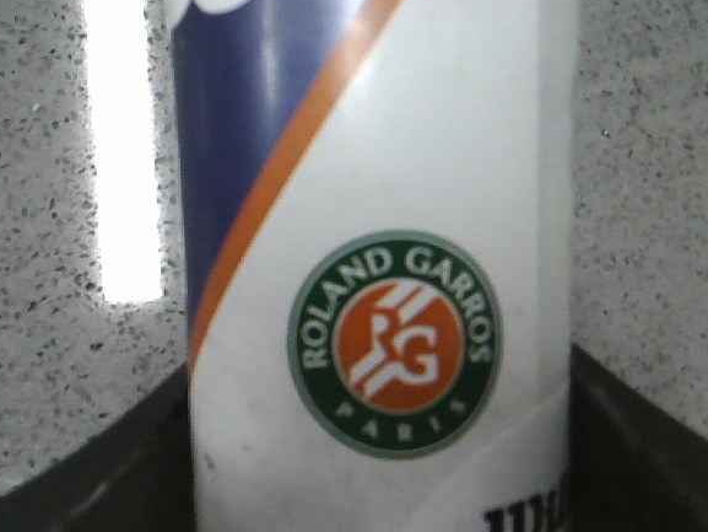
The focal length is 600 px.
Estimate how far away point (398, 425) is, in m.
0.082
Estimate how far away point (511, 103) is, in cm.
8.2
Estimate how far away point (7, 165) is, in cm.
17.2
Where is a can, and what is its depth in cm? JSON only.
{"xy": [372, 90], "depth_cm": 7.8}
